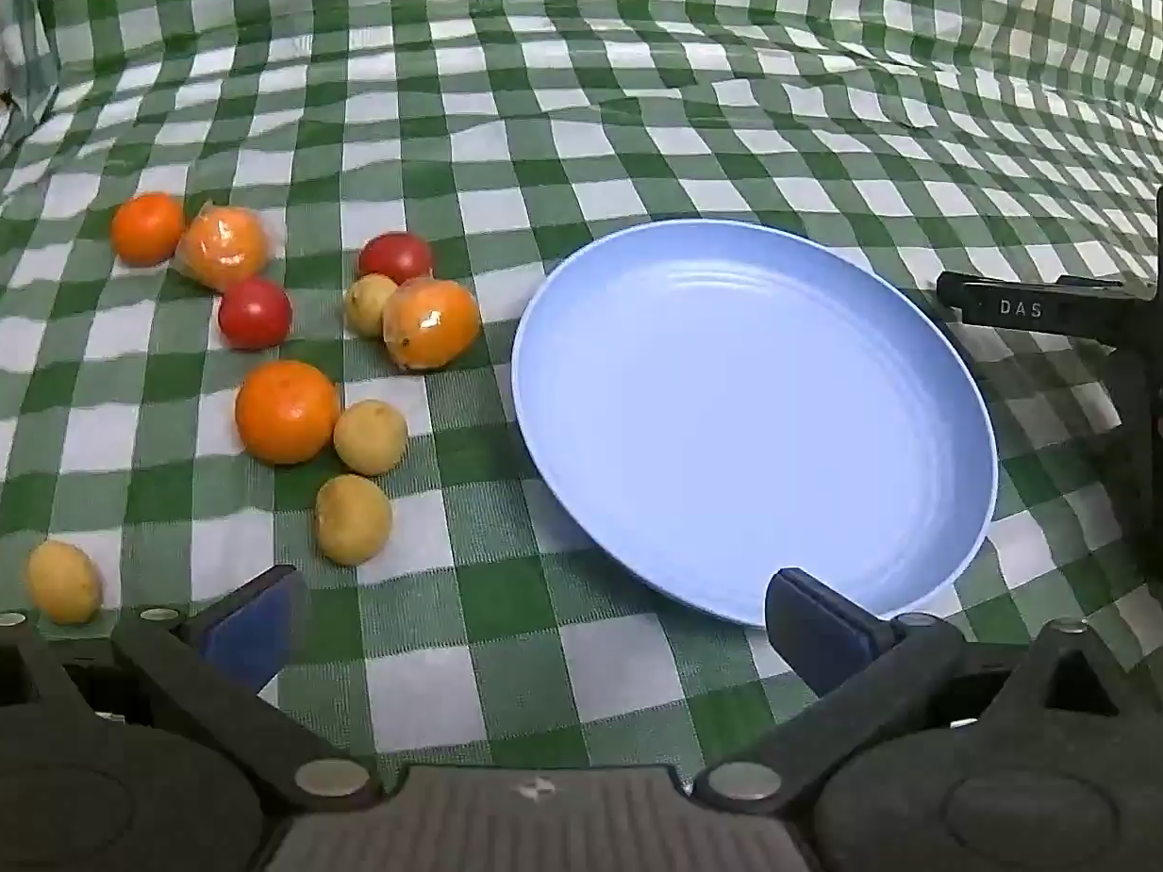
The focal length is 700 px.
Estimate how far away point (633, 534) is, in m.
0.235
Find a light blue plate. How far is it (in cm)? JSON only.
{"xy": [731, 402], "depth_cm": 28.1}
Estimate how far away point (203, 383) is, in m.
0.268
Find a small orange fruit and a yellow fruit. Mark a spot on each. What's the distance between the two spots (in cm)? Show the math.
Small orange fruit: at (286, 402), depth ≈ 23.5 cm
Yellow fruit: at (370, 436), depth ≈ 24.0 cm
Offset in the image plane ≈ 3.2 cm
Depth offset = 24.0 - 23.5 = 0.5 cm
Distance = √(offset in the image plane² + depth offset²) = √(3.2² + 0.5²) = 3.2 cm
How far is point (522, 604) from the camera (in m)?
0.220
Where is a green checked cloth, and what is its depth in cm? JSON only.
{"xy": [511, 19], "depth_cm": 49.4}
